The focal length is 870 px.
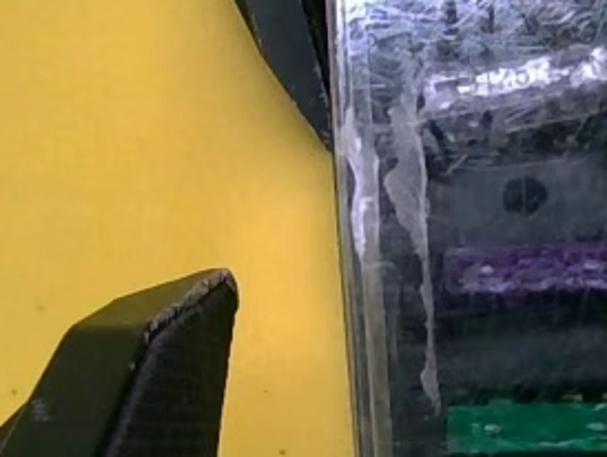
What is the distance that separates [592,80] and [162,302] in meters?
0.054

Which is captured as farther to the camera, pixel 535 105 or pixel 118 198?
pixel 118 198

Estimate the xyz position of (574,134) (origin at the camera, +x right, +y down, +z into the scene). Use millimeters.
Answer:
(31, -11, 94)

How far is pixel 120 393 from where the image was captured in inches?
2.76

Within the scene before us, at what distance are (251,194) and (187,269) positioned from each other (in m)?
0.014

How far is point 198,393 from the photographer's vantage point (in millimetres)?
93

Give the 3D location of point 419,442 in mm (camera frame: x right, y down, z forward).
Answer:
(13, 24, 98)

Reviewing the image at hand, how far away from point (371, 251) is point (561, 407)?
2.8 centimetres

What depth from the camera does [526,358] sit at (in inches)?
3.81

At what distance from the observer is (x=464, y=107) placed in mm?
102

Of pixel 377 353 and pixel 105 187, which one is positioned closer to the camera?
pixel 377 353

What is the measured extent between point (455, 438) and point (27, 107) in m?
0.079

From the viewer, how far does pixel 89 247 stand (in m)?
0.129

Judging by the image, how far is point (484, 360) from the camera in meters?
0.098

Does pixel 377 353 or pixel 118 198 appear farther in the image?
pixel 118 198

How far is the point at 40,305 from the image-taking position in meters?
0.130

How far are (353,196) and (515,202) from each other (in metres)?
0.019

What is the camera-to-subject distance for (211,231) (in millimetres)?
125

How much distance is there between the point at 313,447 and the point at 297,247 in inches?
1.08

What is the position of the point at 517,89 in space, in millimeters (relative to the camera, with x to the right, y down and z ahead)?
(26, -16, 101)

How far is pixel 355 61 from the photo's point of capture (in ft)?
0.331
